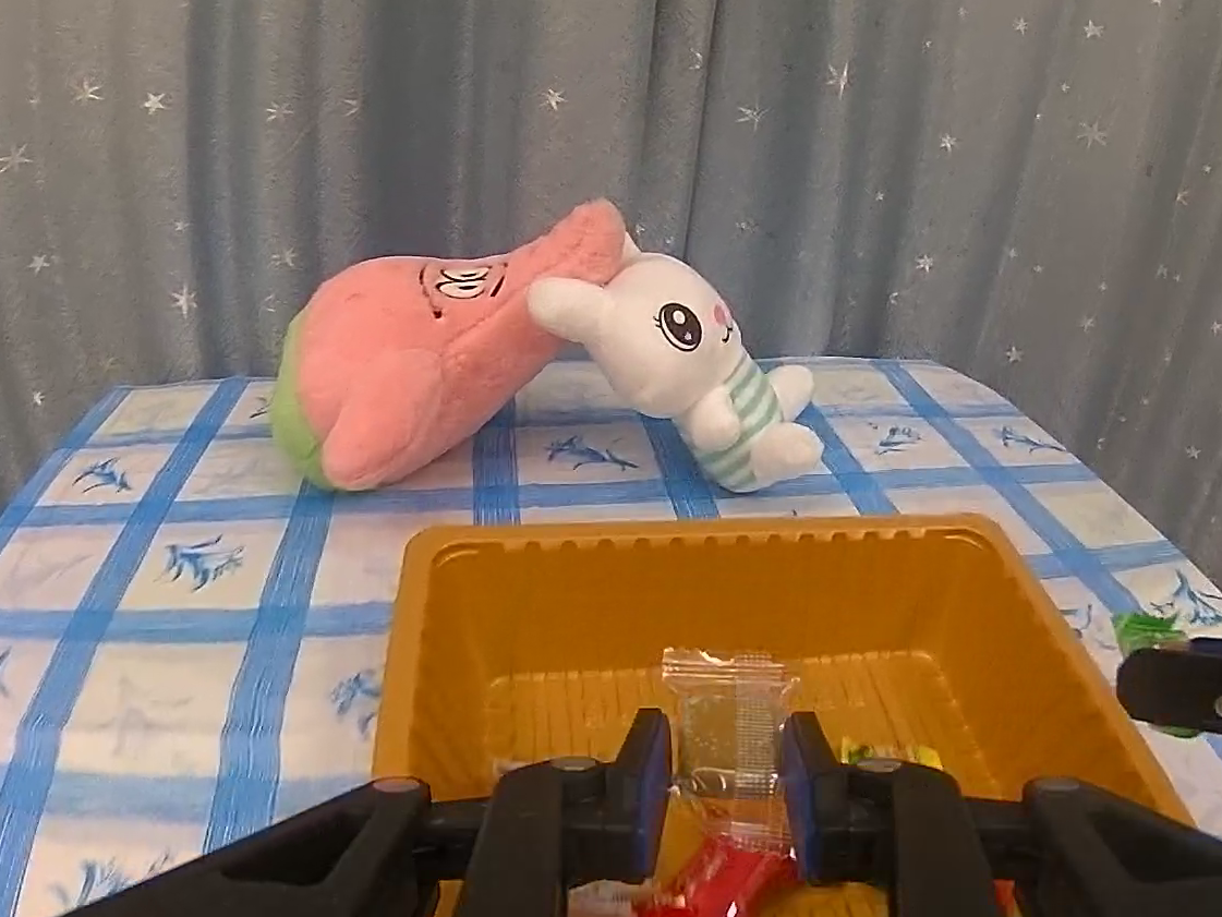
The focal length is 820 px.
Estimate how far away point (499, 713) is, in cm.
33.1
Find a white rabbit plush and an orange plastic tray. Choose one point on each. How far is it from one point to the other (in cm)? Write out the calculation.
White rabbit plush: at (699, 365), depth ≈ 44.7 cm
Orange plastic tray: at (710, 583), depth ≈ 35.4 cm
Gap in the image plane ≈ 11.5 cm
Depth gap = 44.7 - 35.4 = 9.3 cm
Straight-line distance = √(gap in the image plane² + depth gap²) = √(11.5² + 9.3²) = 14.8 cm
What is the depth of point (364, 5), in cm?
50.0
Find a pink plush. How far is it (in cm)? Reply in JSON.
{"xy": [426, 365], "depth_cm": 41.6}
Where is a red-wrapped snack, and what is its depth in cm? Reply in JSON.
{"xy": [710, 905], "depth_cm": 24.3}
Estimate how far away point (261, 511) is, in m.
0.433
